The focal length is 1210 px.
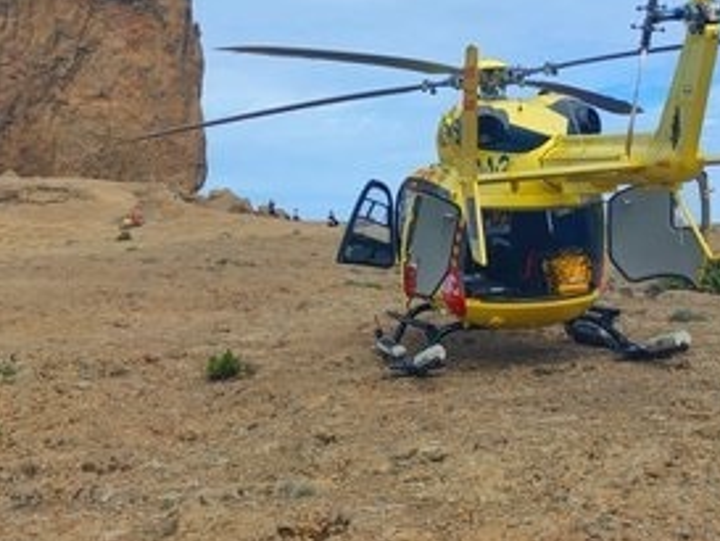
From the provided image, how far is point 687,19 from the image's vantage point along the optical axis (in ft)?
38.3

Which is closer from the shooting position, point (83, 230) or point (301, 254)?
point (301, 254)

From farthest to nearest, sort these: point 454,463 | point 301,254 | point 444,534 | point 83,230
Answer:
point 83,230, point 301,254, point 454,463, point 444,534

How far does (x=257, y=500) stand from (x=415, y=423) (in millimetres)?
2533

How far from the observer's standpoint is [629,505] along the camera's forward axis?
356 inches

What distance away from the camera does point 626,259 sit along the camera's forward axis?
14.2 meters

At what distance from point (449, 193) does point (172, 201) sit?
87.8 feet

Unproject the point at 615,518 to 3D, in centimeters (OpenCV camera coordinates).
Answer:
(175, 169, 878)

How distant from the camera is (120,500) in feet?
35.2

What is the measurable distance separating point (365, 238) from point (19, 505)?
6168mm

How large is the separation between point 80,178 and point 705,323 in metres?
30.1

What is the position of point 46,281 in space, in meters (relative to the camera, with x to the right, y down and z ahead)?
(-7.15, 0.25, 27.20)

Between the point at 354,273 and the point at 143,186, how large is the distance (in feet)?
54.1

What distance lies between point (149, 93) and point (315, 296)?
78.1 ft

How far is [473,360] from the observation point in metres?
15.5

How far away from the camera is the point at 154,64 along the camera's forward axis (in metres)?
45.5

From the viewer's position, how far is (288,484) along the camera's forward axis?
34.4 ft

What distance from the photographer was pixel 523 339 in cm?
1693

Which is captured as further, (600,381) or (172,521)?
(600,381)

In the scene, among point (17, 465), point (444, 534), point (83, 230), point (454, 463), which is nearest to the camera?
point (444, 534)

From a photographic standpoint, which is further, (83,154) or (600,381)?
(83,154)

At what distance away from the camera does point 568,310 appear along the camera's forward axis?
1437cm

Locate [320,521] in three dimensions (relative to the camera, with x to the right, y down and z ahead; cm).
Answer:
(-31, 185, 926)
